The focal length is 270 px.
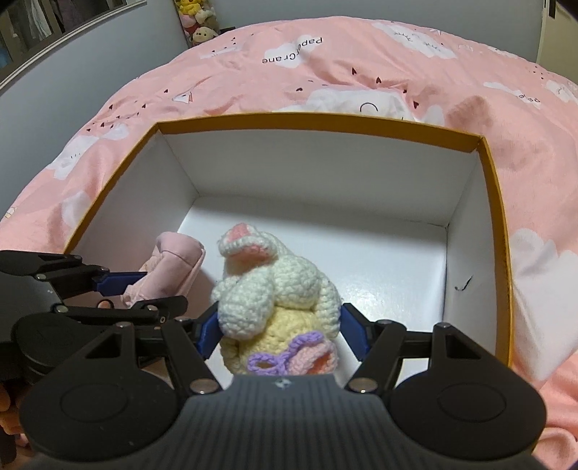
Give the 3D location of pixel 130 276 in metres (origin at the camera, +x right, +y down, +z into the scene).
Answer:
(-0.119, 0.026, 0.186)

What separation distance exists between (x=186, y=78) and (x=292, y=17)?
143.2 centimetres

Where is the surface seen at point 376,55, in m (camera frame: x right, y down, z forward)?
(0.200, -0.401, 0.452)

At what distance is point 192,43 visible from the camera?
1.542 metres

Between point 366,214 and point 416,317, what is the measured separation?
11.1cm

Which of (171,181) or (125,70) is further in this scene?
(125,70)

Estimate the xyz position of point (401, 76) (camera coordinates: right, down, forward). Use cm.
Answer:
(20.8, -29.2, 37.8)

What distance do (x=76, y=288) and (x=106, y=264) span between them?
63 mm

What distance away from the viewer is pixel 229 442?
37mm

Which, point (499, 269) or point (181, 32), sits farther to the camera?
point (181, 32)

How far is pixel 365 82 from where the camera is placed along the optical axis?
0.401m

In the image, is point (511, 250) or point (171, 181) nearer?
point (511, 250)

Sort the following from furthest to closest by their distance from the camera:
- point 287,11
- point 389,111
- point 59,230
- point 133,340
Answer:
point 287,11 > point 389,111 > point 59,230 > point 133,340

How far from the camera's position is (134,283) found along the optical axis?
186mm

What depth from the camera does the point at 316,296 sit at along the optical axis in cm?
12.8

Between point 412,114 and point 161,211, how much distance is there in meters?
0.323

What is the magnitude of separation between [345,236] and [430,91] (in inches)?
9.01

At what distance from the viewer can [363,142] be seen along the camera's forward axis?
0.614ft

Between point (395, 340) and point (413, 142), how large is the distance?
0.149 metres

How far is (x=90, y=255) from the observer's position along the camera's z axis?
0.622 feet

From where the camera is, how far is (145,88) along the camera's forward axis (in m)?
0.581

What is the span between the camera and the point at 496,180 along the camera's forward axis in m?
0.124

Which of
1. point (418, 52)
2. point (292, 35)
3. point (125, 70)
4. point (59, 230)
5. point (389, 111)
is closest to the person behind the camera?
point (59, 230)
